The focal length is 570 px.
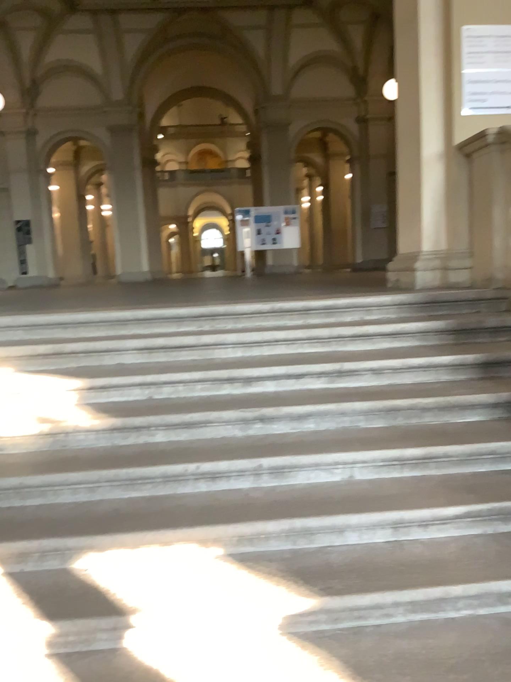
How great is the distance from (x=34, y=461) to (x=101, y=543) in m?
0.61

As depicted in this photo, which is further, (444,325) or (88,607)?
(444,325)

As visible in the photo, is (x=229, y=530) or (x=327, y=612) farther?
(x=229, y=530)

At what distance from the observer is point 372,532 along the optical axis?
7.37 ft

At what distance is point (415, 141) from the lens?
14.4 feet

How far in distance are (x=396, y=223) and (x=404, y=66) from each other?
1.20 meters

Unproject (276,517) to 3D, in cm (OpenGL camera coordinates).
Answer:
(9, -72, -224)

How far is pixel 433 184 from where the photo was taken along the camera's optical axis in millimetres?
4250

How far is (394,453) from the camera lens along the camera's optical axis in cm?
261

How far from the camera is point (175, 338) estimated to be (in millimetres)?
3445

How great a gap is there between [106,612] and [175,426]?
985 millimetres

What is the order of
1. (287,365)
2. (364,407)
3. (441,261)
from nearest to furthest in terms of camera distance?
1. (364,407)
2. (287,365)
3. (441,261)

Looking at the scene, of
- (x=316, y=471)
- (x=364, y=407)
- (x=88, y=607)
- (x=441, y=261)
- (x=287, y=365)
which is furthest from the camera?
(x=441, y=261)

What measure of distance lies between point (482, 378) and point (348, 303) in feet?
3.03

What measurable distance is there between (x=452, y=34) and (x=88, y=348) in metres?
3.34

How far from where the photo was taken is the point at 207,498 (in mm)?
2369

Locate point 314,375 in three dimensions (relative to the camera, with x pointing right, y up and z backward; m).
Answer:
(0.32, -0.23, -3.09)

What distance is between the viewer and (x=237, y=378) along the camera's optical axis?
3.08 metres

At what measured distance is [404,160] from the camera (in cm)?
453

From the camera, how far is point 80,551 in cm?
222

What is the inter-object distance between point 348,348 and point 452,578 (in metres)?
1.51

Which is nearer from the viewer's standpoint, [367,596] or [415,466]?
[367,596]

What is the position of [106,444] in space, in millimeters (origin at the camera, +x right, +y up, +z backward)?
(-695, -523, -2672)
